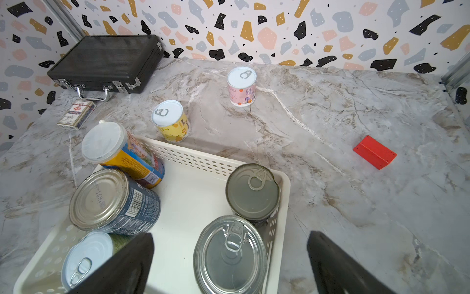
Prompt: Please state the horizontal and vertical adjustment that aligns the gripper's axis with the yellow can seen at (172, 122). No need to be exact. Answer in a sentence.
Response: You'd move 13 cm left and 3 cm down.

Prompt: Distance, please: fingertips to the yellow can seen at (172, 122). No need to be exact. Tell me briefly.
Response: Estimated at 32 cm.

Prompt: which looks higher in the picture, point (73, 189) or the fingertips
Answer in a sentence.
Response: In the picture, point (73, 189) appears higher than the fingertips.

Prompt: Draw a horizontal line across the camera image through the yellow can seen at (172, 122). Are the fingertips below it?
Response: Yes.

